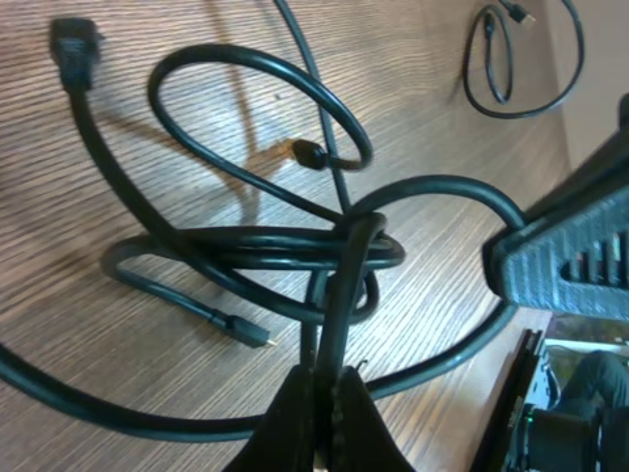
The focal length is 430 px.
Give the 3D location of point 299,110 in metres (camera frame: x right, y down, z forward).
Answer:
(-0.009, -0.075, 0.256)

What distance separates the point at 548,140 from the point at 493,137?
0.248 metres

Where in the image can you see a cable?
[503, 66]

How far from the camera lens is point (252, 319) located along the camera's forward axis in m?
0.224

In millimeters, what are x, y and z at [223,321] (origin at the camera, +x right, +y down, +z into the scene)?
(-43, 41, 204)

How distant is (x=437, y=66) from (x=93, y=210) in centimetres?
33.4

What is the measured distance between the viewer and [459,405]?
1.308 ft

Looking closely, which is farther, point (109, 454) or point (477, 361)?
point (477, 361)

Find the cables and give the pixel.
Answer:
(261, 243)

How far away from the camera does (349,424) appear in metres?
0.066

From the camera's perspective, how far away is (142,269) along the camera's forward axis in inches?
7.19

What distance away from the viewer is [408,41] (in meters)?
0.355

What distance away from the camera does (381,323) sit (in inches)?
12.19

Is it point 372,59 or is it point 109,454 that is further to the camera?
point 372,59

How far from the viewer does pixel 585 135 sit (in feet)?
2.426

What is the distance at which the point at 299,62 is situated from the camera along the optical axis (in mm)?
259

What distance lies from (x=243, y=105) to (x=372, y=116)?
11.9 cm

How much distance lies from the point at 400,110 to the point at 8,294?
0.943 feet

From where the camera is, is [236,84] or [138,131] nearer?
[138,131]
